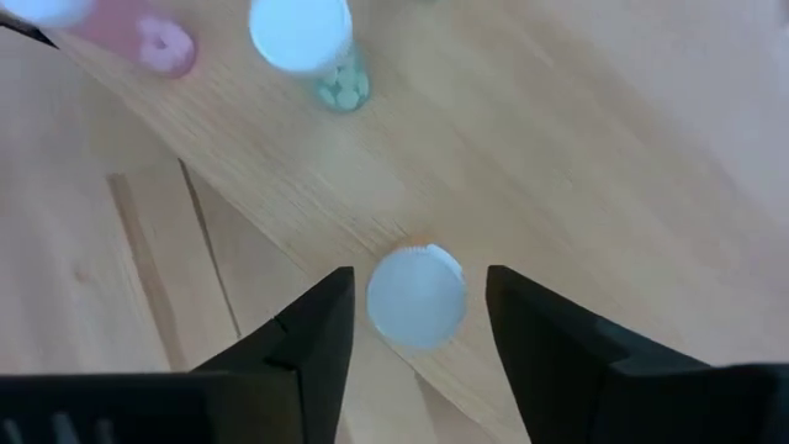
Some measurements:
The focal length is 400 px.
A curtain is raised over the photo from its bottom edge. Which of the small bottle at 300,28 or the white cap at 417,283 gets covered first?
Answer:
the white cap
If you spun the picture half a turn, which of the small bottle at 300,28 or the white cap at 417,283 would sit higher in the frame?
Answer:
the white cap
